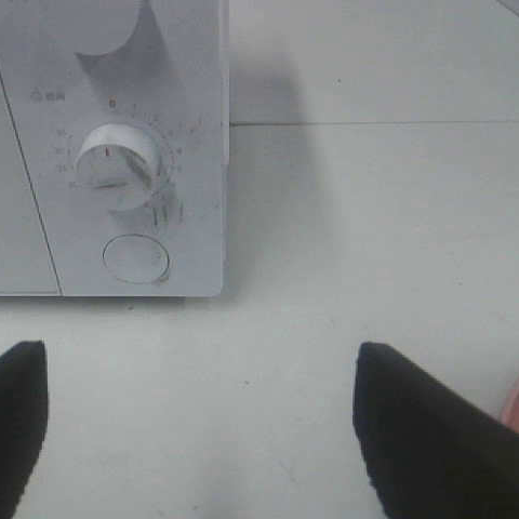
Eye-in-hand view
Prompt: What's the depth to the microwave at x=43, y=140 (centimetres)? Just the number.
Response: 25

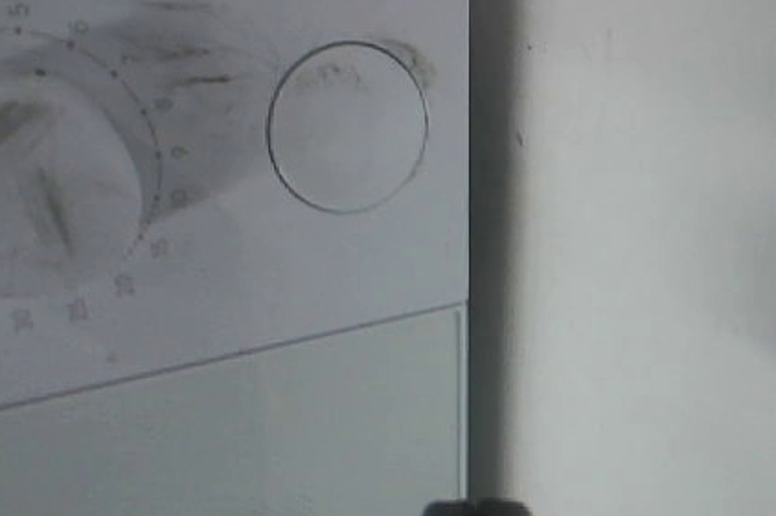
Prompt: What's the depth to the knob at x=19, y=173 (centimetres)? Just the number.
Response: 15

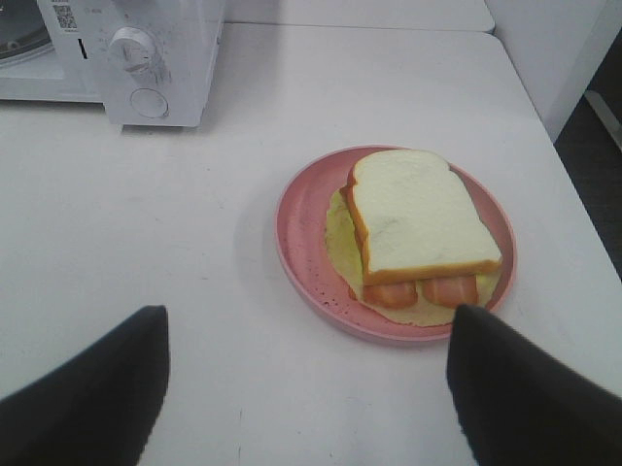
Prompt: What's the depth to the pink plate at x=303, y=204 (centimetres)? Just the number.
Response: 46

